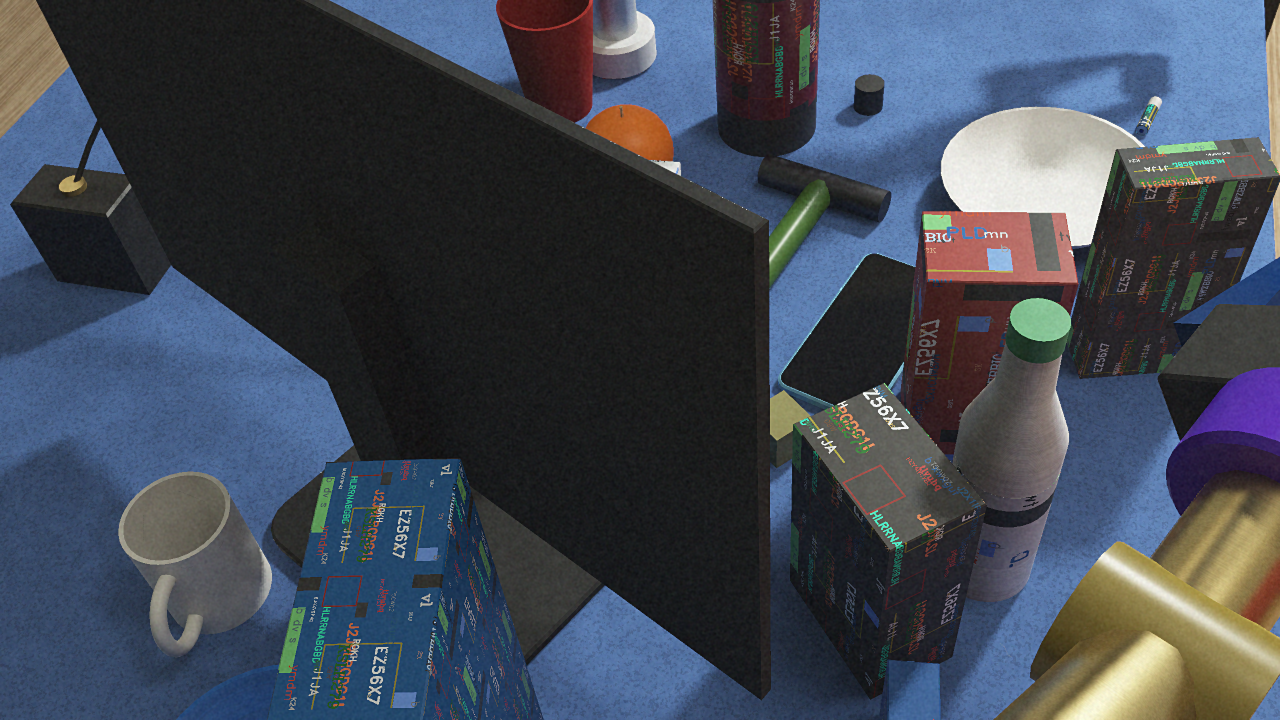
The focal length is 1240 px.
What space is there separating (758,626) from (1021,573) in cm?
25.5

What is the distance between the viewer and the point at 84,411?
95.4 cm

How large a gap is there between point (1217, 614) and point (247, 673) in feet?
1.930

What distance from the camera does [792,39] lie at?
1000mm

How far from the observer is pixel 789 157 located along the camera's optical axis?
1084 millimetres

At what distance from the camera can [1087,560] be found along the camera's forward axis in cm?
79.8

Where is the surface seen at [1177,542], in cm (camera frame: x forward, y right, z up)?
(39.7, 17.3, -5.9)

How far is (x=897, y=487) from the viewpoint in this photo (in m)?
0.648

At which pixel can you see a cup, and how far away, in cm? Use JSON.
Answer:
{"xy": [552, 52], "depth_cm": 106.7}

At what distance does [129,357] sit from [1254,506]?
848mm

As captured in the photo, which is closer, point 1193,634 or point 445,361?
point 1193,634

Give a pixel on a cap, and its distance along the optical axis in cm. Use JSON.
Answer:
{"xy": [868, 94], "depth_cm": 109.5}

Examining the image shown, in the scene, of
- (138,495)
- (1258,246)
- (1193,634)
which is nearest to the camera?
(1193,634)

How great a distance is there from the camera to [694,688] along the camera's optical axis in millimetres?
762

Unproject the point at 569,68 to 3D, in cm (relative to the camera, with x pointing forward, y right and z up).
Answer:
(108.7, -6.2, 25.6)

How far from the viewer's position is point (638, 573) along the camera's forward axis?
65.0 cm

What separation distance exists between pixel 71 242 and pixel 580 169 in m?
0.714

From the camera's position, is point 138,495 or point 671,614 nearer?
point 671,614

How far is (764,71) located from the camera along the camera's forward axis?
3.342 feet
